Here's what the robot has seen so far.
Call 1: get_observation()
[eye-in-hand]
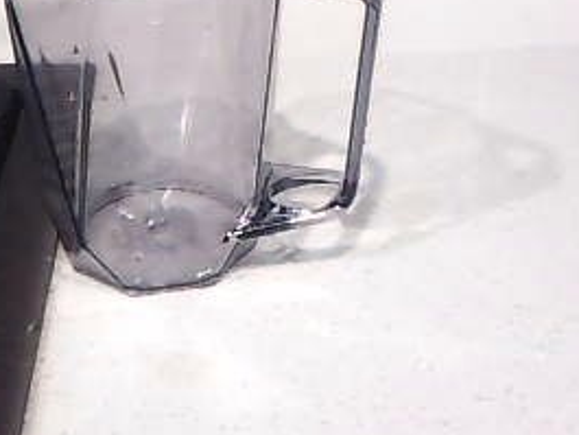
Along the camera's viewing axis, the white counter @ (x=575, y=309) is 297 millimeters out.
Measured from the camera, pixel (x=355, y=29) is 461 millimeters away.
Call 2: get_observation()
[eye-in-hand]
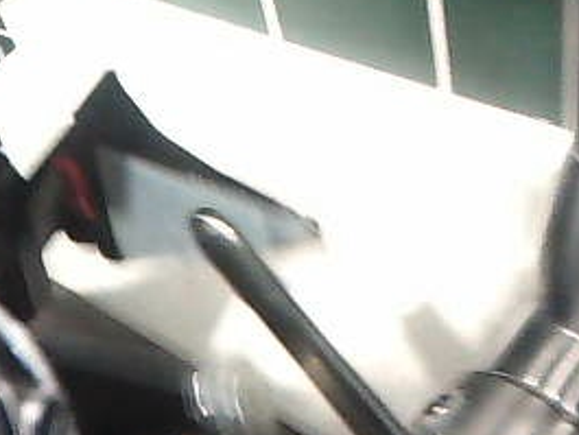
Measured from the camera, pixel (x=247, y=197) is 275 millimeters away.
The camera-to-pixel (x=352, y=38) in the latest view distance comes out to 378 millimeters.
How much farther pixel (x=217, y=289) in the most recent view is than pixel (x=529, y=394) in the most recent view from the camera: 154 millimeters.
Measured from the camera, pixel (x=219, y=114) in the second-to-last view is 271 millimeters away.
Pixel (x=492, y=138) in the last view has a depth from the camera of 363 millimeters.
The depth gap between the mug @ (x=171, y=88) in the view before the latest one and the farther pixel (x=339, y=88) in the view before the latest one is 152 millimeters.
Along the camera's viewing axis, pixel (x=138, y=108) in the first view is 261 millimeters out.
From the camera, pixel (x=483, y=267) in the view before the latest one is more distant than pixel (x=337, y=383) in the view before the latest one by 43 millimeters.
